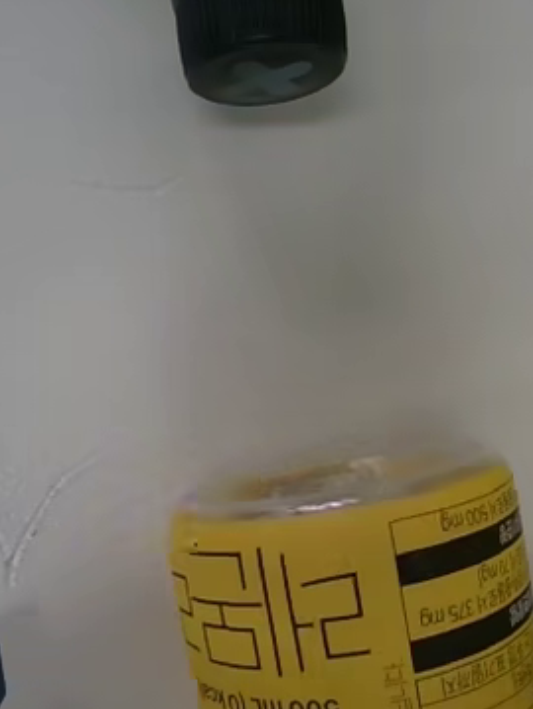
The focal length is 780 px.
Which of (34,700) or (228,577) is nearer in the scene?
(228,577)

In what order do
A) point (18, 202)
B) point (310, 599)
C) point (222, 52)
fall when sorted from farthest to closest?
1. point (18, 202)
2. point (222, 52)
3. point (310, 599)

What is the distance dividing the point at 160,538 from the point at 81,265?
0.196ft

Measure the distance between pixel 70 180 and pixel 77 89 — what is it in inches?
0.75

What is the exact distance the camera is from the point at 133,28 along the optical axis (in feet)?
0.562

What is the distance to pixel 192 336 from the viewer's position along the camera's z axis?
16.9cm

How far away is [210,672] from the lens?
12.2cm

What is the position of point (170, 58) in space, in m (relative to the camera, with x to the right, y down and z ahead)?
(-0.020, -0.063, 0.173)

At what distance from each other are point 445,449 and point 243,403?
5.1 centimetres

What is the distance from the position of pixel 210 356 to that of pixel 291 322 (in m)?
0.020

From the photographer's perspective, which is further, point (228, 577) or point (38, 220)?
point (38, 220)

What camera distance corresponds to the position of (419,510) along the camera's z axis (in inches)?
4.43

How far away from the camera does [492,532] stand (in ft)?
0.387

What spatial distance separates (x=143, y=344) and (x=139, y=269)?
0.016 meters

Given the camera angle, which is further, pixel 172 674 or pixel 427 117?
pixel 427 117

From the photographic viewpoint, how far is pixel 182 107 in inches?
6.82

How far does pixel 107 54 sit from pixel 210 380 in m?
0.072

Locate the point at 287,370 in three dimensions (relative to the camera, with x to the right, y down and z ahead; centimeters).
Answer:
(0.5, 0.4, 17.5)

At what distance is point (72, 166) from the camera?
165mm

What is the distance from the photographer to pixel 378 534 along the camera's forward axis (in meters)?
0.110

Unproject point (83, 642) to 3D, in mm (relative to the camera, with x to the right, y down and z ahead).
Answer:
(-38, 60, 157)

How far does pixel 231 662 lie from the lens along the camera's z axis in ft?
0.386

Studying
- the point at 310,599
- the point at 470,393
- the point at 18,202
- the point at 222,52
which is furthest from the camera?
the point at 470,393
